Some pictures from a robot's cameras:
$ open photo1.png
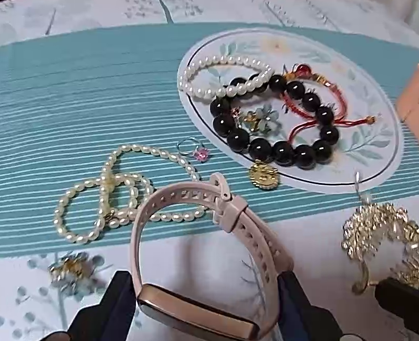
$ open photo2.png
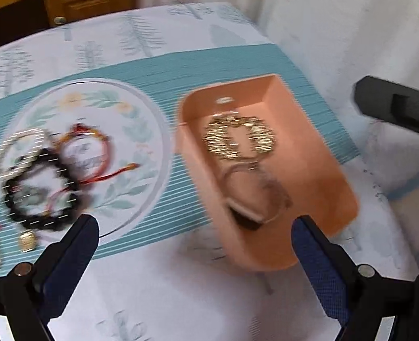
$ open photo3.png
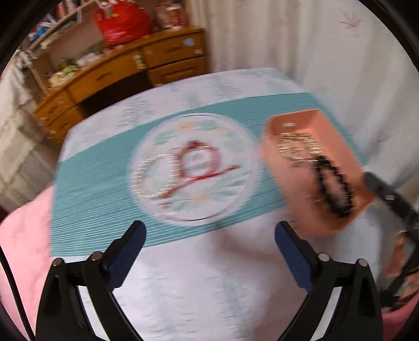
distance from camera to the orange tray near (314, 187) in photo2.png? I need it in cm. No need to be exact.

The orange tray near (314, 187) in photo2.png appears at a camera distance of 25 cm.

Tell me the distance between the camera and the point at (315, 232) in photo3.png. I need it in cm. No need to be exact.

Looking through the camera, the point at (315, 232) in photo3.png is about 16 cm away.

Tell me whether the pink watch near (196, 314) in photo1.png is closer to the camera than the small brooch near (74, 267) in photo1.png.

yes

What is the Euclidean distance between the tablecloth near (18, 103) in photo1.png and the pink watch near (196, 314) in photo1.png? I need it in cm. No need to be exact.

The tablecloth near (18, 103) in photo1.png and the pink watch near (196, 314) in photo1.png are 21 cm apart.

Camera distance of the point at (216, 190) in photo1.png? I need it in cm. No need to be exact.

The point at (216, 190) in photo1.png appears at a camera distance of 14 cm.

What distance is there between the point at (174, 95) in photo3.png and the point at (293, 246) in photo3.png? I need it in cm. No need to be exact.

The vector from the point at (174, 95) in photo3.png to the point at (293, 246) in photo3.png has a length of 37 cm.

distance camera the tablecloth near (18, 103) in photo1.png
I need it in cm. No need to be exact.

From where the picture was taken, the tablecloth near (18, 103) in photo1.png is about 22 cm away.

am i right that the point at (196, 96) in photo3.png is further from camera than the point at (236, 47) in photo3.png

no

